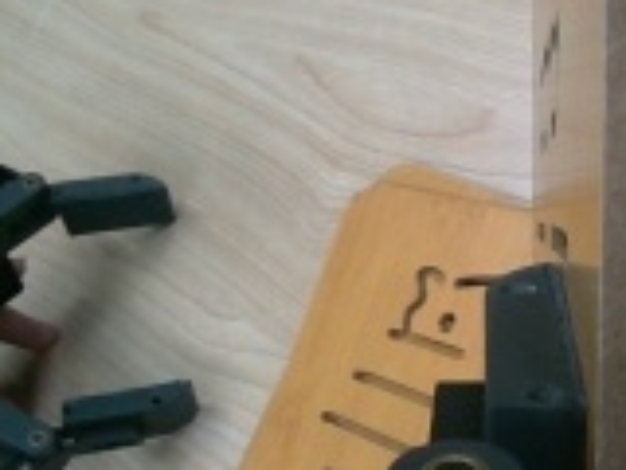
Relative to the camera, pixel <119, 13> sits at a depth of 442 mm.
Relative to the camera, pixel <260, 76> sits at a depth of 350 mm.
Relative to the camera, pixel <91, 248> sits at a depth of 390 mm.
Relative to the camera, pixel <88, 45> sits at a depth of 454 mm.
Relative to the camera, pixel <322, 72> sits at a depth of 325 mm.
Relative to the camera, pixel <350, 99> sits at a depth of 309 mm.
